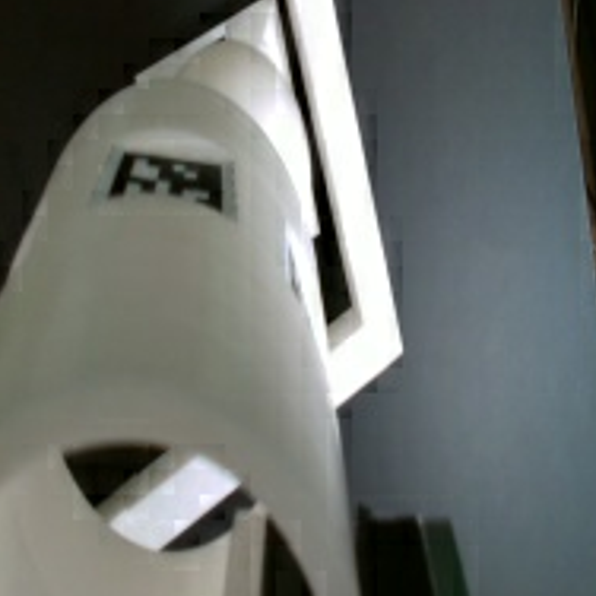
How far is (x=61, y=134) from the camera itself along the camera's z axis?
0.296m

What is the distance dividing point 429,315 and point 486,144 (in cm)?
7.4

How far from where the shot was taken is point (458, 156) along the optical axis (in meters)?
0.328

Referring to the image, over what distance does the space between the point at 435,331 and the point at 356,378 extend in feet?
0.231

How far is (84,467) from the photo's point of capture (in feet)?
1.033

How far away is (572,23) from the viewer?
102.9 centimetres

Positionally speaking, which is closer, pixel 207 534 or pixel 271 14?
pixel 271 14

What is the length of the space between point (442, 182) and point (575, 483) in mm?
165

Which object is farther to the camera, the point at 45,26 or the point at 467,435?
the point at 467,435

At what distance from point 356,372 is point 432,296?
0.229ft

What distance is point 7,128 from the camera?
11.50 inches

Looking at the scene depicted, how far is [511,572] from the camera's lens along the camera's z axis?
367 millimetres

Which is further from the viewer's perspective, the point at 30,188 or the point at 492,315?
the point at 492,315

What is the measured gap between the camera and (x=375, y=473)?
1.128ft

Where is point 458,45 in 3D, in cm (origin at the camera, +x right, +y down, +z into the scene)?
(10.3, -9.1, 32.0)

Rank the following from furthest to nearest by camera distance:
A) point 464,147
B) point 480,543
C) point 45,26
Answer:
point 480,543
point 464,147
point 45,26

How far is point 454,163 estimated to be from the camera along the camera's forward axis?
1.076ft

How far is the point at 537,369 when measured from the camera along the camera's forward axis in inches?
13.85

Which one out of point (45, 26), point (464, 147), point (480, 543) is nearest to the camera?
point (45, 26)

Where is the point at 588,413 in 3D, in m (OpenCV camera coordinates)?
(0.210, 0.047, 0.361)

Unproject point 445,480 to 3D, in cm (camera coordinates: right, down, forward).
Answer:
(10.4, 7.2, 35.1)

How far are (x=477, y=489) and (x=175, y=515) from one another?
208 mm

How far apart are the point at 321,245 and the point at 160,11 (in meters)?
0.126
